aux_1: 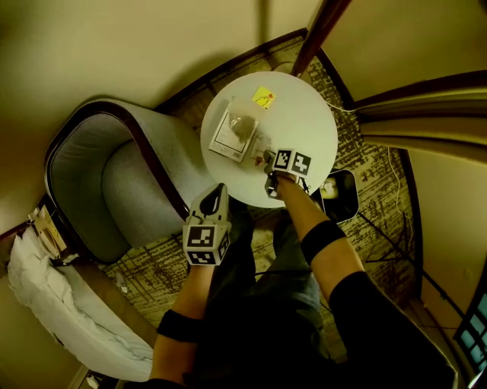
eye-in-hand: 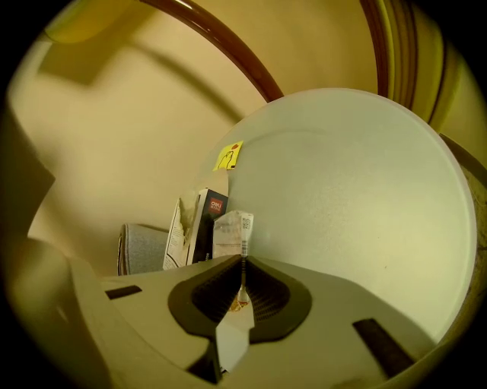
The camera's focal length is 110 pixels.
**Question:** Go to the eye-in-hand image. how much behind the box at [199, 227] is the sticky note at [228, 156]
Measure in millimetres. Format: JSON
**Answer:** {"answer_mm": 77}

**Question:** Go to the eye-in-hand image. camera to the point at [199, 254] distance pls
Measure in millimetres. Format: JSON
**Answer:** {"answer_mm": 135}

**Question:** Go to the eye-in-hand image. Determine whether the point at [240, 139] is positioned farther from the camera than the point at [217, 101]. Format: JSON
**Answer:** {"answer": false}

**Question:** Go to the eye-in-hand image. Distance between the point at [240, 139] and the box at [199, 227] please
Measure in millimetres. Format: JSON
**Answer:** {"answer_mm": 184}

